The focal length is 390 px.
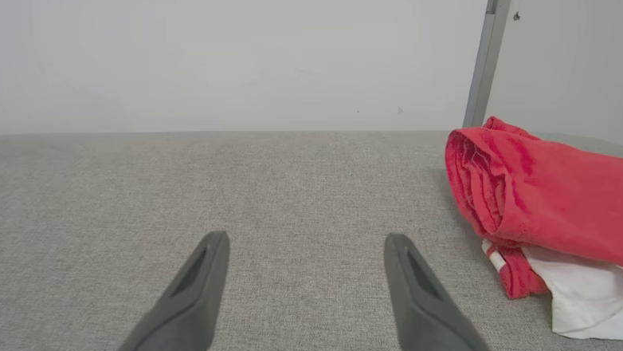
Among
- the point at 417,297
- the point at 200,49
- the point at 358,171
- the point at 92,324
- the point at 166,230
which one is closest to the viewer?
the point at 417,297

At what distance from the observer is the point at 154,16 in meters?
0.546

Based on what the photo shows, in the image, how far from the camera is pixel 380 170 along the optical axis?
0.345 metres

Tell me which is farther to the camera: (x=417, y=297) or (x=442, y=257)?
(x=442, y=257)

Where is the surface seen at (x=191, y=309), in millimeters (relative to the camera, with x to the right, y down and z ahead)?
(-25, 28, 80)

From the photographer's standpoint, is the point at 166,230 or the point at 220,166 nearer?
the point at 166,230

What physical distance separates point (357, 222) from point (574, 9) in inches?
23.14

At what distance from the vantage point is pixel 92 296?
0.751 ft

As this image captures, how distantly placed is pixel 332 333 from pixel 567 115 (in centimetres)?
68.6

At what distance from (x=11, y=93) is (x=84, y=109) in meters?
0.114

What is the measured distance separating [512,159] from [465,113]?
0.357 m

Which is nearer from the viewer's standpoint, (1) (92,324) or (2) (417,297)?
(2) (417,297)

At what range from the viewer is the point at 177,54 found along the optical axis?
572 mm

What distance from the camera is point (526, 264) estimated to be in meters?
0.235

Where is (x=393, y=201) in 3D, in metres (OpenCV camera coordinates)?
(0.063, 0.020, 0.305)

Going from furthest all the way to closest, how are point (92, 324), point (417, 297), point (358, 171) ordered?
point (358, 171)
point (92, 324)
point (417, 297)

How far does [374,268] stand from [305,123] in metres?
0.404

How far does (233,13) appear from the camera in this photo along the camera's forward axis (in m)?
0.545

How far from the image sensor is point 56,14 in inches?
21.40

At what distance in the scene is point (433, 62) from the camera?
1.900 feet

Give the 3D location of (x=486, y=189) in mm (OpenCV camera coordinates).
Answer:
(117, 10, 267)

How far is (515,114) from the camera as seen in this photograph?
699 millimetres

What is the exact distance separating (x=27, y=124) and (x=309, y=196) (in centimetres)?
56.0
